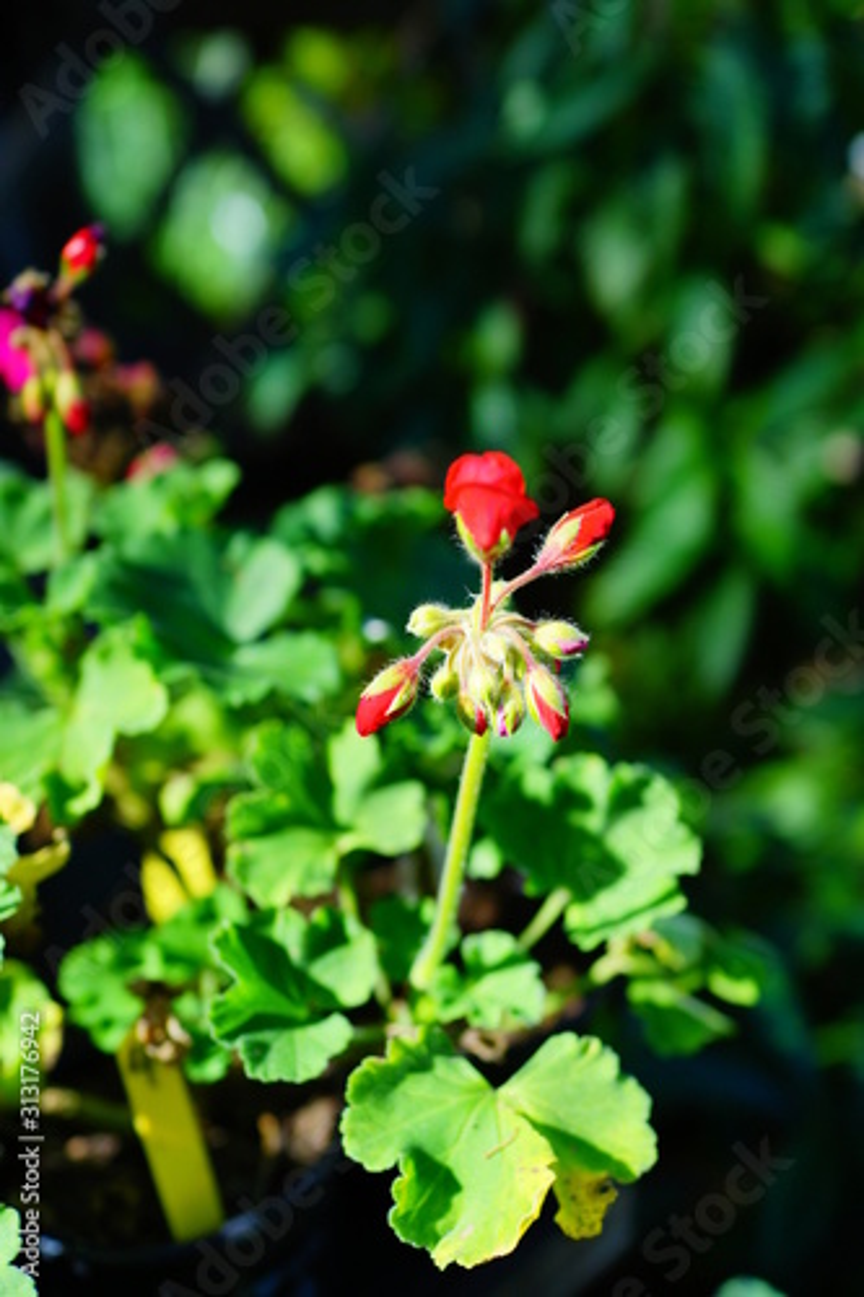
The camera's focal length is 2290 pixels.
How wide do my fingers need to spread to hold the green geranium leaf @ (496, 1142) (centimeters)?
6.7
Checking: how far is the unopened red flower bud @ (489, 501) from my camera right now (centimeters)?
47.1
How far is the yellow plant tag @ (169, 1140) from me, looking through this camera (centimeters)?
54.8
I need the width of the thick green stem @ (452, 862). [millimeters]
4
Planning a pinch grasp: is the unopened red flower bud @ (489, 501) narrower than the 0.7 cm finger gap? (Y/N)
N
